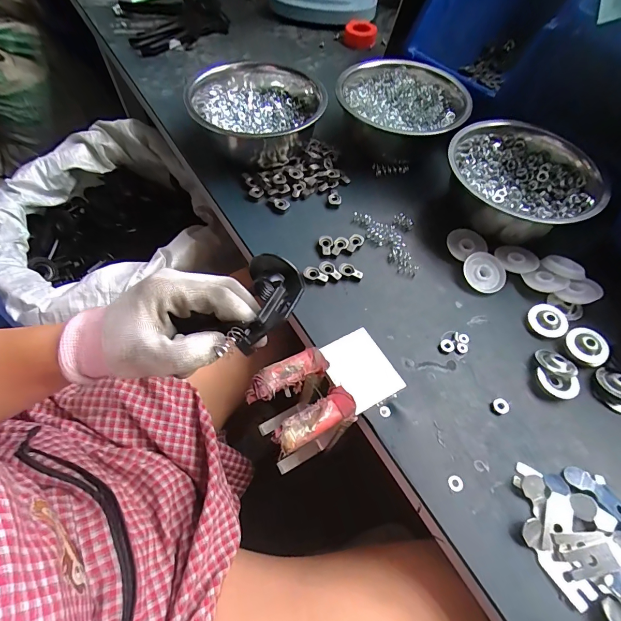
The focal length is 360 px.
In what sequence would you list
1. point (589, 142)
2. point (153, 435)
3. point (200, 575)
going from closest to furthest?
point (200, 575), point (153, 435), point (589, 142)

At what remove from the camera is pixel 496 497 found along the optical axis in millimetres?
310

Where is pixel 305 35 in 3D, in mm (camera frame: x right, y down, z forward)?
(-9, -500, 660)

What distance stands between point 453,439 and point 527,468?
0.066 metres

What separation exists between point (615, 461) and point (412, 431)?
184mm

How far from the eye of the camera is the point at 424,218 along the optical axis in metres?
0.479

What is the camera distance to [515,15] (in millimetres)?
614

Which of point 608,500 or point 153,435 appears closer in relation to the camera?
point 608,500

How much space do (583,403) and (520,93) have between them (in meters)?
0.393

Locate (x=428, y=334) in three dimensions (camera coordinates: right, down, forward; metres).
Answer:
(0.127, 0.026, 0.390)

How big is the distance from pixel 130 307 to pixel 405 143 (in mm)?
408

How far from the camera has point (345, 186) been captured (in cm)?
49.7

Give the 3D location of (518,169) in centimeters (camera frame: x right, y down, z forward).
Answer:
(27.5, -18.6, 47.9)

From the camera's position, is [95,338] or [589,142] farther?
[589,142]

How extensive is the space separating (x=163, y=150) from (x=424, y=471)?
2.135 feet

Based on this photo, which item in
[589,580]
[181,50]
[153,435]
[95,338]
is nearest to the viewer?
[95,338]

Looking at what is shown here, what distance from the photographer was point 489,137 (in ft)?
1.561

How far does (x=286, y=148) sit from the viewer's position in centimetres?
48.7

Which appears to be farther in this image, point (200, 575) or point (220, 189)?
point (220, 189)

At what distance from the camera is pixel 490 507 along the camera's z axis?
306mm

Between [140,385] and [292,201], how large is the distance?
0.297 meters

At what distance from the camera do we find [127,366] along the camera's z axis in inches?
9.51

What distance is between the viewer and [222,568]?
1.165 ft
